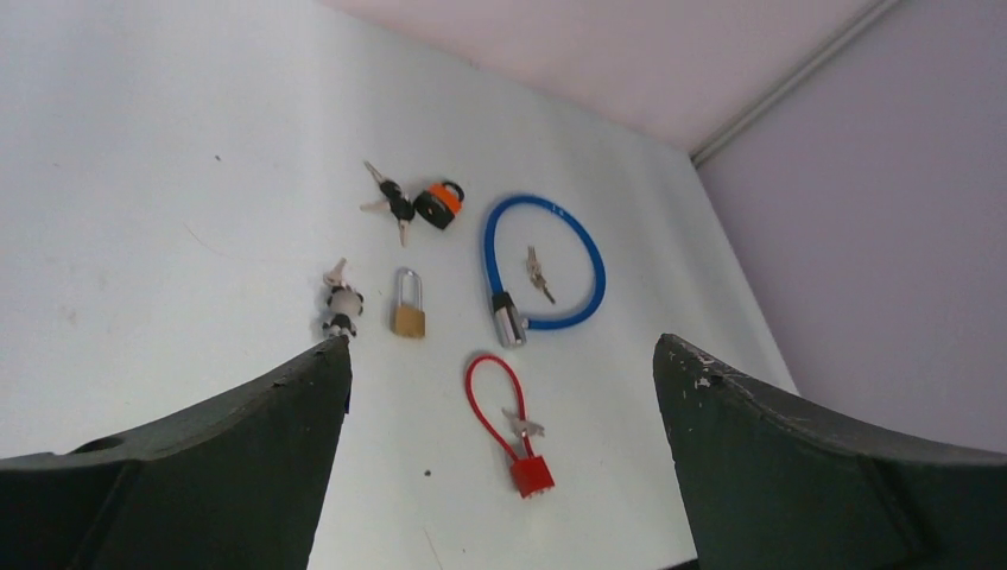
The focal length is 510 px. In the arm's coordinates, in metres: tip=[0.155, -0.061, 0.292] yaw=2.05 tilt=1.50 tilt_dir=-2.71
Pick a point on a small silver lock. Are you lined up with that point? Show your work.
Small silver lock: pixel (409, 321)
Where the gripper would land if lowered straight down: (284, 519)
Offset right in the picture ~ 0.069 m
Offset up in the picture ~ 0.176 m
Picture right, in the arm's axes = (cos(yaw), sin(yaw)) = (cos(2.05), sin(2.05)) = (-0.461, 0.887)
Picture up, in the arm's axes = (-sin(yaw), cos(yaw)) = (-0.887, -0.461)
Move = offset right * picture right + offset up * picture up = 0.069 * (-0.461, 0.887) + 0.176 * (-0.887, -0.461) = (-0.188, -0.020) m
Target = tip + move = (0.155, -0.061) + (-0.188, -0.020) = (-0.033, -0.081) m
Length of the move = sqrt((-0.188)**2 + (-0.020)**2) = 0.189 m
Lined up (within 0.02 m)? 0.189 >= 0.02, so no
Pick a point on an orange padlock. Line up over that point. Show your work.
Orange padlock: pixel (441, 203)
Where the gripper would land if lowered straight down: (284, 519)
Offset right in the picture ~ 0.083 m
Offset up in the picture ~ 0.321 m
Picture right, in the arm's axes = (cos(yaw), sin(yaw)) = (cos(2.05), sin(2.05)) = (-0.461, 0.887)
Picture up, in the arm's axes = (-sin(yaw), cos(yaw)) = (-0.887, -0.461)
Move = offset right * picture right + offset up * picture up = 0.083 * (-0.461, 0.887) + 0.321 * (-0.887, -0.461) = (-0.323, -0.074) m
Target = tip + move = (0.155, -0.061) + (-0.323, -0.074) = (-0.168, -0.135) m
Length of the move = sqrt((-0.323)**2 + (-0.074)**2) = 0.331 m
Lined up before the move (within 0.02 m)? 0.331 >= 0.02, so no
